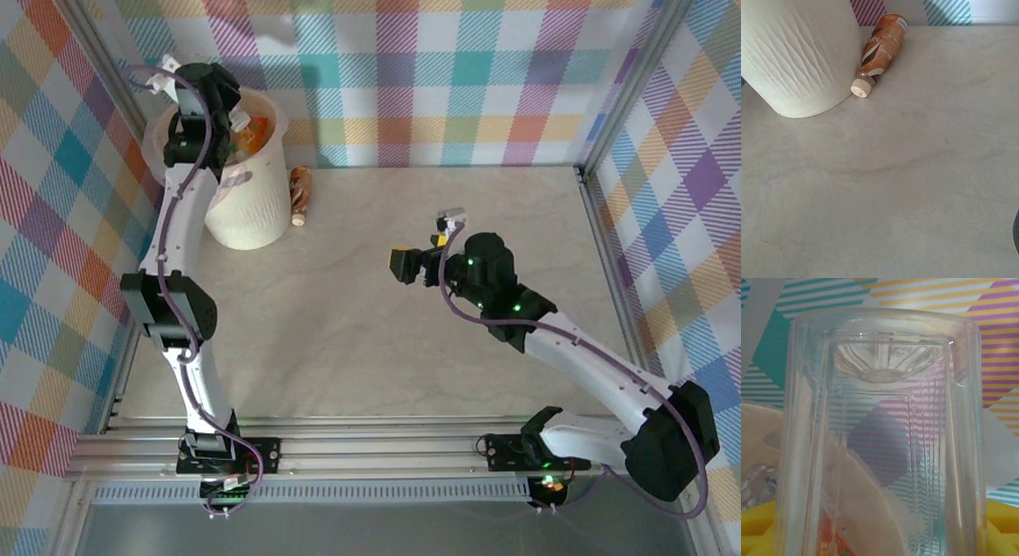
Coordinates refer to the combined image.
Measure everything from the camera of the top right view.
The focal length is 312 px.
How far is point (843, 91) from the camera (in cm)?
54.3
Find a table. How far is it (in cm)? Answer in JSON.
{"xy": [938, 175], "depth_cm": 38.5}
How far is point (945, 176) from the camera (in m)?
0.381
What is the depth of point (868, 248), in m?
0.355
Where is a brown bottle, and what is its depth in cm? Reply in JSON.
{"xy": [880, 53], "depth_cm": 53.2}
